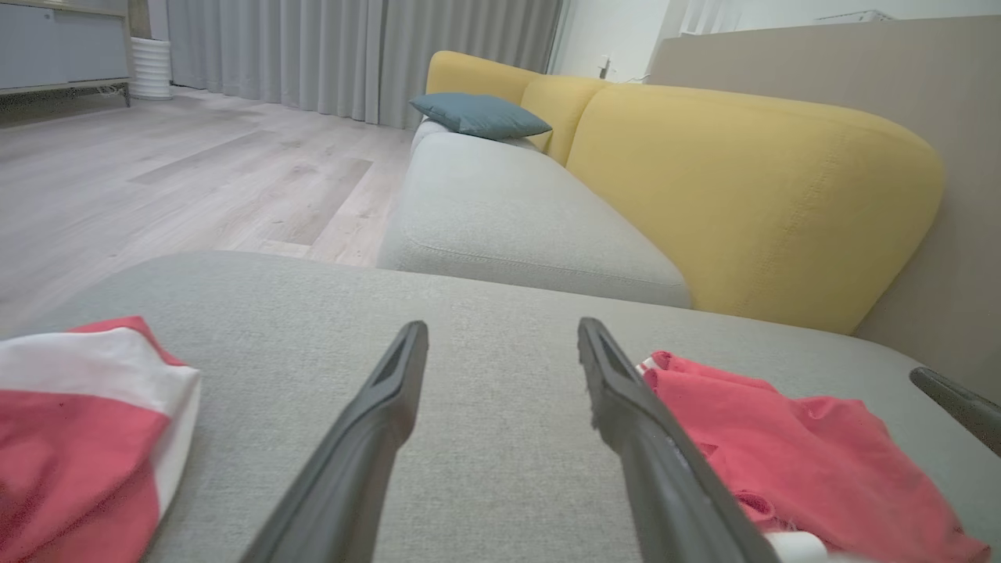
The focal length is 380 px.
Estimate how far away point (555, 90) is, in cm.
187.7
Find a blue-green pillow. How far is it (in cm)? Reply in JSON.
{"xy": [481, 116], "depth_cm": 156.3}
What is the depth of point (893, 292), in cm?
68.0
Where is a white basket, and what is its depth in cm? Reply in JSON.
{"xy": [151, 51], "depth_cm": 225.8}
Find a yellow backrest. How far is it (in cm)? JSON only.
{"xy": [780, 190], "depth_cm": 60.6}
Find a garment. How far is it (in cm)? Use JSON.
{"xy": [815, 470], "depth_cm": 21.9}
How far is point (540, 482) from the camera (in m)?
0.22
